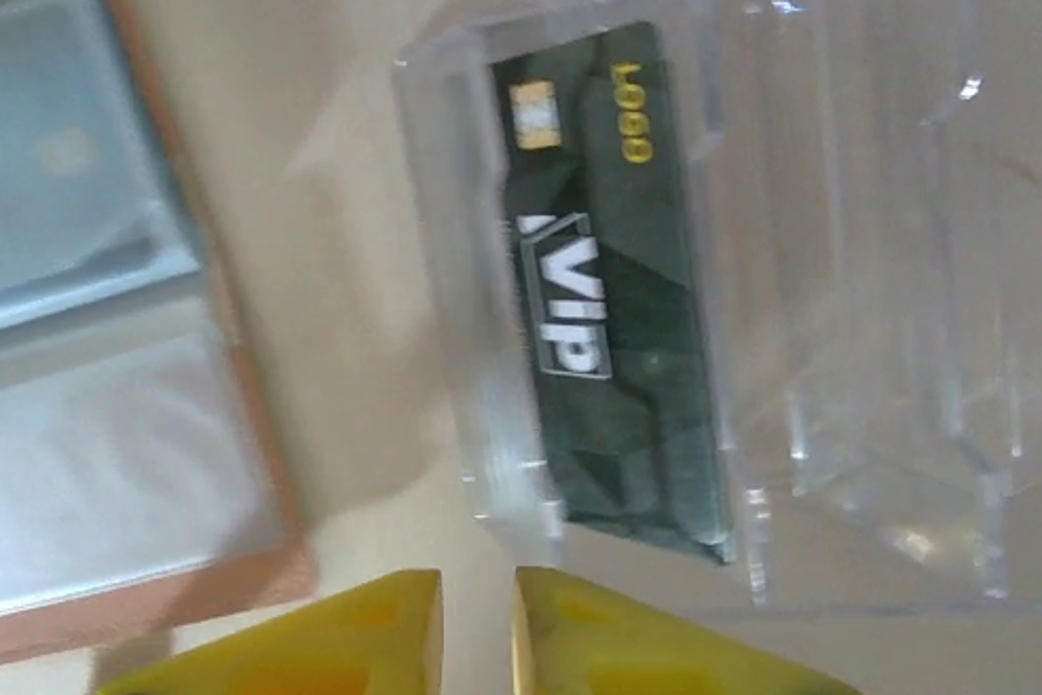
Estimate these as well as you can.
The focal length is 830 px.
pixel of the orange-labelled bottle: Orange-labelled bottle not visible.
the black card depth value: 0.141 metres.
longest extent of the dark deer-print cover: Not in view.
